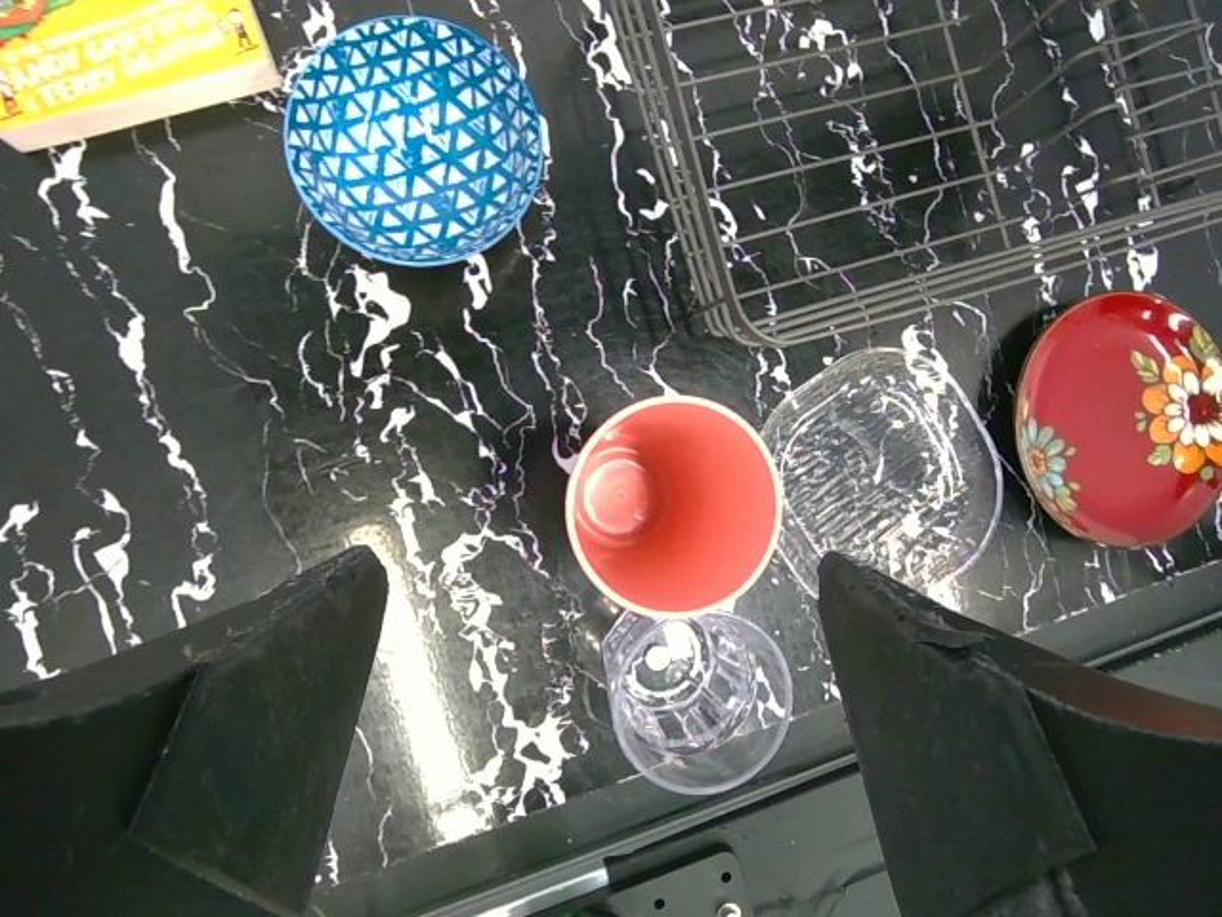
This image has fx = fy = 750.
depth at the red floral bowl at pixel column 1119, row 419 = 466 mm
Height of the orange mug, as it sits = 122 mm
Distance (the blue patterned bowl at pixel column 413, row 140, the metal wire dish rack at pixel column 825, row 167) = 238 mm
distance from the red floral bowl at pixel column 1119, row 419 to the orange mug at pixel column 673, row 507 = 299 mm
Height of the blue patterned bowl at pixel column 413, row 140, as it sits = 54 mm
